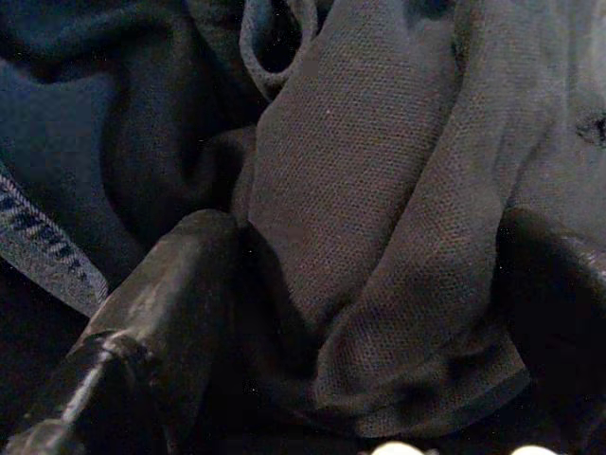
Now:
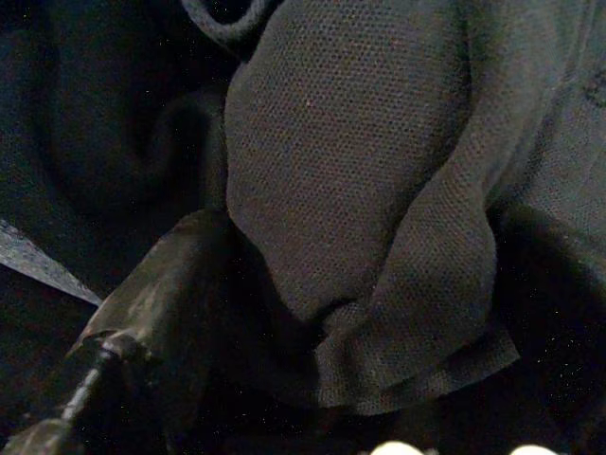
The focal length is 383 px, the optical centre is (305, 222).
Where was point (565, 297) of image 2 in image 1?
on the gripper
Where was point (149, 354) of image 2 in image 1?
on the gripper
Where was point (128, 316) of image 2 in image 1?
on the gripper
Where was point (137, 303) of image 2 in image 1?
on the gripper
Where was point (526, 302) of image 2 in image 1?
on the gripper
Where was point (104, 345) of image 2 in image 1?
on the gripper
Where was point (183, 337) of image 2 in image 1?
on the gripper
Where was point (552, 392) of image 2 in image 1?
on the gripper
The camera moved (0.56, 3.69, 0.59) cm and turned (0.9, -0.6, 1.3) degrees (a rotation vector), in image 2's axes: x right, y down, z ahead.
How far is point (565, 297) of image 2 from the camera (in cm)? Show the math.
Same point in image 1: it moves with the camera, so can't triangulate
Depth: about 6.7 cm
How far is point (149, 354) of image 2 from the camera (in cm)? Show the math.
Same point in image 1: it moves with the camera, so can't triangulate
Depth: about 5.6 cm
